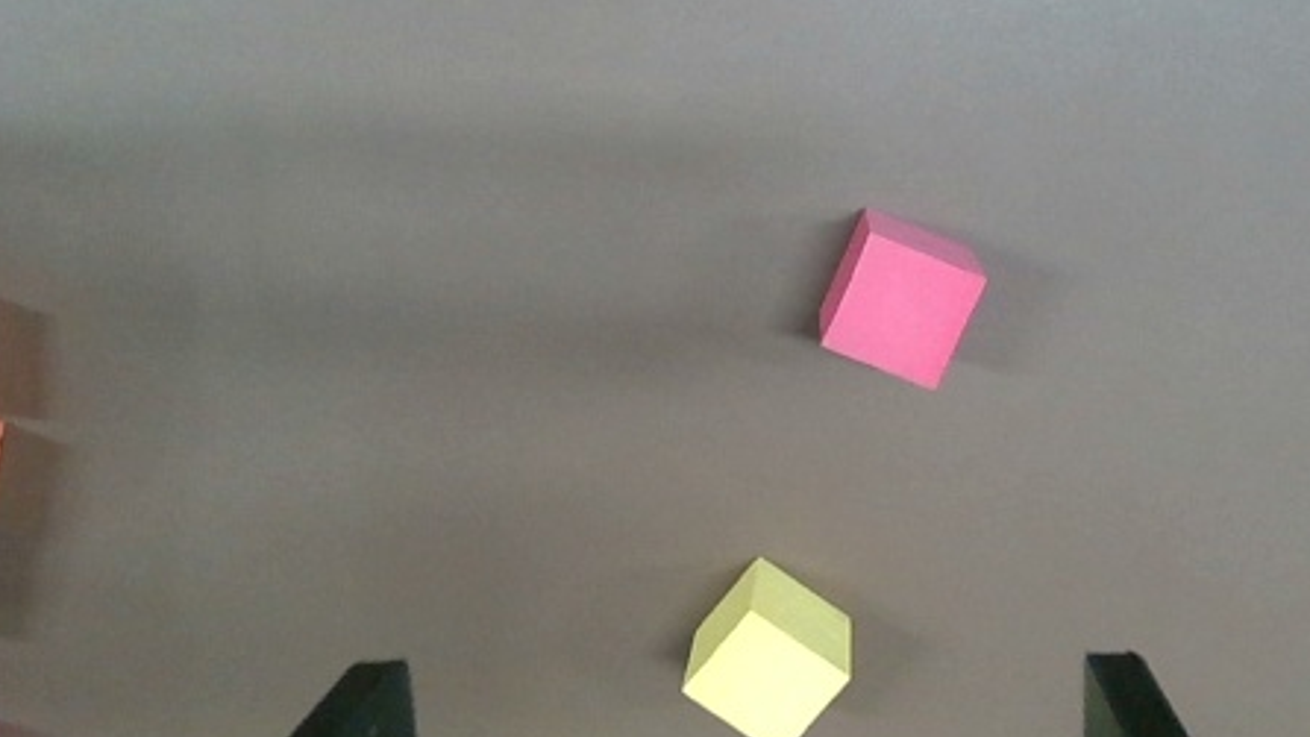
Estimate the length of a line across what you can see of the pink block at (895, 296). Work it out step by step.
True size ≈ 6.3 cm
Edge pixels: (838, 274), (964, 324)
Size in the image = √((964 − 838)² + (324 − 274)²) = 136 px
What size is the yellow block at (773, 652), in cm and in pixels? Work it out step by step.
True size ≈ 7.7 cm
Edge pixels: (728, 719), (814, 594)
Size in the image = √((814 − 728)² + (719 − 594)²) = 152 px
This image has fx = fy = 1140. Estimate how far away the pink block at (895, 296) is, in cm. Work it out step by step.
Depth = focal length × true size ÷ size in the image = 1140 × 6.3 ÷ 136 = 52.8 cm
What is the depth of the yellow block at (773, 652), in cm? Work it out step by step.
Depth = focal length × true size ÷ size in the image = 1140 × 7.7 ÷ 152 = 57.8 cm
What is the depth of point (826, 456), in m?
0.606
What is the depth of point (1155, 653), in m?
0.630
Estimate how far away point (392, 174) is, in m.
0.574
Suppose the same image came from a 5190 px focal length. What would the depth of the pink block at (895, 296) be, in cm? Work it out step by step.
Depth = focal length × true size ÷ size in the image = 5190 × 6.3 ÷ 136 = 240.4 cm
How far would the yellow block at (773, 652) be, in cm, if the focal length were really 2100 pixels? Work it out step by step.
Depth = focal length × true size ÷ size in the image = 2100 × 7.7 ÷ 152 = 106.4 cm
